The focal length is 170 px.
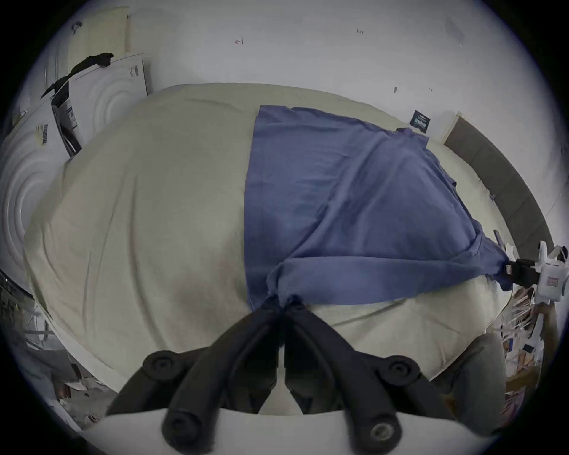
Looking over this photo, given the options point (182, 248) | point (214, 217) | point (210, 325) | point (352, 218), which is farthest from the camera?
point (352, 218)

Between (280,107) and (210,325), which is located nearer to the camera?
(210,325)

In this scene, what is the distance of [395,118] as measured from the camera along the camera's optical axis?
753 mm

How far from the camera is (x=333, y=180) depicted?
22.8 centimetres

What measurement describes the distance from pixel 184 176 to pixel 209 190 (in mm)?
52

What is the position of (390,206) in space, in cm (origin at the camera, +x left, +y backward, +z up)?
(-16.0, -22.1, 3.3)

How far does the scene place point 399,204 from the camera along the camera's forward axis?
226 millimetres

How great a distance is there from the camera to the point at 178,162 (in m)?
0.21

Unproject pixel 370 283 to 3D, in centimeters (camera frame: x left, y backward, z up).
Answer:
(-9.0, -15.6, -5.8)

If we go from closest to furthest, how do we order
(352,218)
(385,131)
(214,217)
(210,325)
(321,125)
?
(210,325) < (214,217) < (352,218) < (321,125) < (385,131)

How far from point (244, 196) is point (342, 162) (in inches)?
6.85

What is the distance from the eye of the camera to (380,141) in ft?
1.10

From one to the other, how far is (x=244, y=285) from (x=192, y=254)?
2.32 inches

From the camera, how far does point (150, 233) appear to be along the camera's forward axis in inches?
5.79

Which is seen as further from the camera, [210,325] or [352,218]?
[352,218]

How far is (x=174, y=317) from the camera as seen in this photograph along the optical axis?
4.39 inches

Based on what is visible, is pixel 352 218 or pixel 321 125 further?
pixel 321 125

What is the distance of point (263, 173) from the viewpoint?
214 millimetres

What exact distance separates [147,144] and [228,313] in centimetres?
35.1

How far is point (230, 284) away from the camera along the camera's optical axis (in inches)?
5.41

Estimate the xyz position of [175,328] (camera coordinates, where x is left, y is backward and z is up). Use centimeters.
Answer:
(9.4, -10.6, -8.6)

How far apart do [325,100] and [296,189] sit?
62.5 centimetres

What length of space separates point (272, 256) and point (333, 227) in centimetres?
7.6
